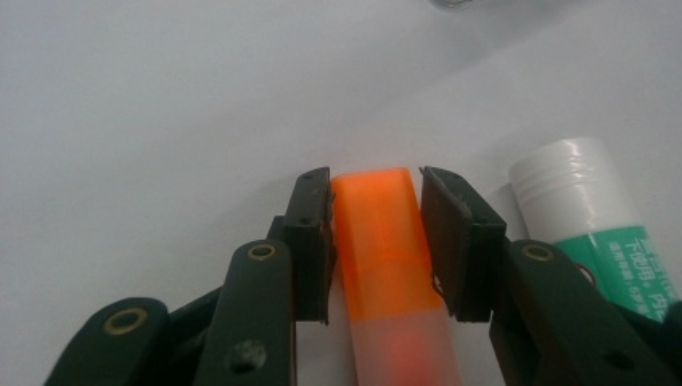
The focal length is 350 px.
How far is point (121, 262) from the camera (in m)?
0.11
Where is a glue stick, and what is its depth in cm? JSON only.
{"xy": [576, 206], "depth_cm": 8.9}
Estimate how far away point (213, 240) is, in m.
0.11
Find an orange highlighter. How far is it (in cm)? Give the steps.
Pixel: (404, 351)
Edge pixels: (344, 288), (430, 275)
Size in the image = sqrt((430 - 344)^2 + (288 - 275)^2) = 87 px
Physical size: about 2.0 cm
Distance from the camera = focal length * physical size / size in the image = 350 * 2.0 / 87 = 8.0 cm
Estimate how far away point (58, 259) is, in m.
0.11
